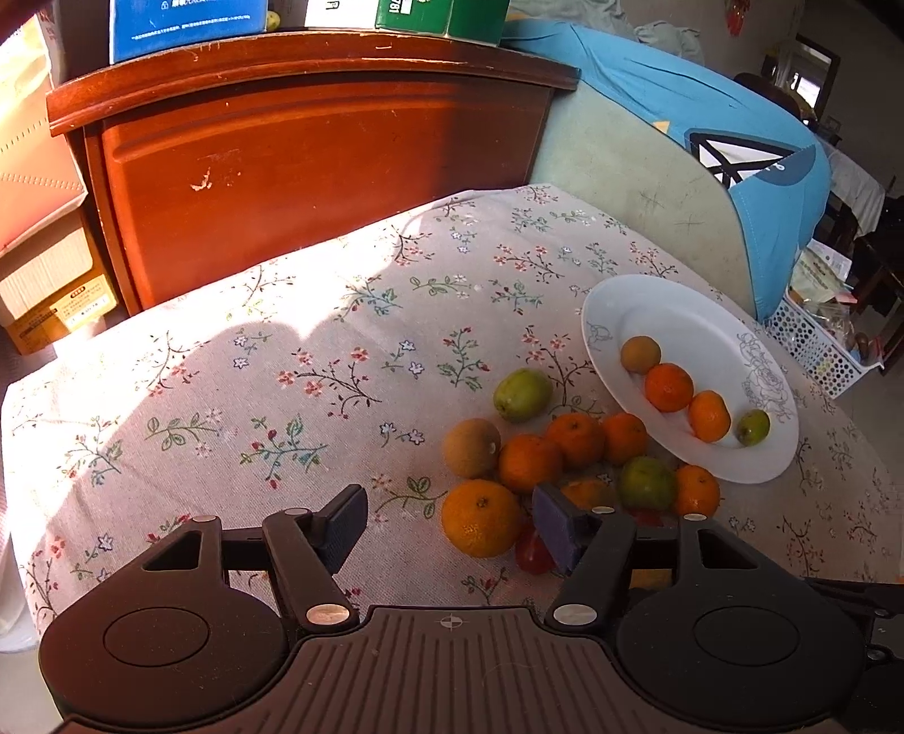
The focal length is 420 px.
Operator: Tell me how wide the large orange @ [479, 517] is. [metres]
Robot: 0.035m
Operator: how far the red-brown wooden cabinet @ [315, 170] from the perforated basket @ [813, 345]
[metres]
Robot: 1.315m
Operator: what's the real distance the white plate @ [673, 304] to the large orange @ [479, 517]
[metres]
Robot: 0.277m
